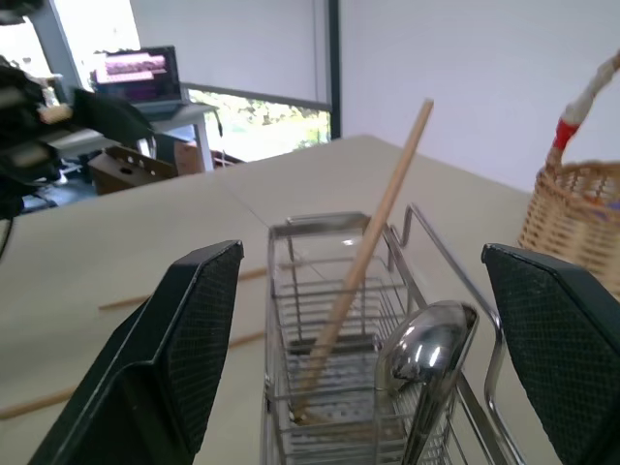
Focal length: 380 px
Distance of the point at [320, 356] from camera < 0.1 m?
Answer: no
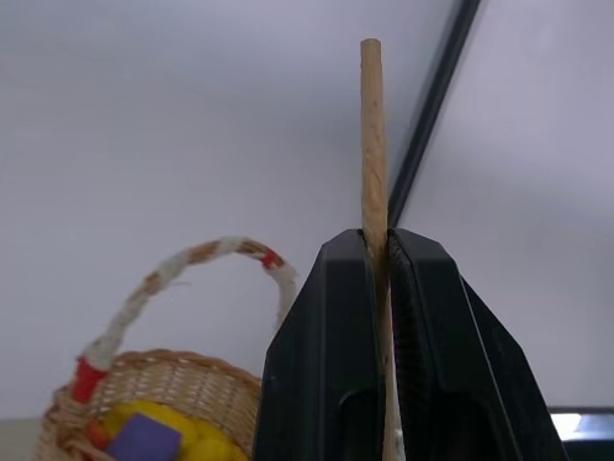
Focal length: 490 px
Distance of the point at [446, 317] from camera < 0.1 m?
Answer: yes
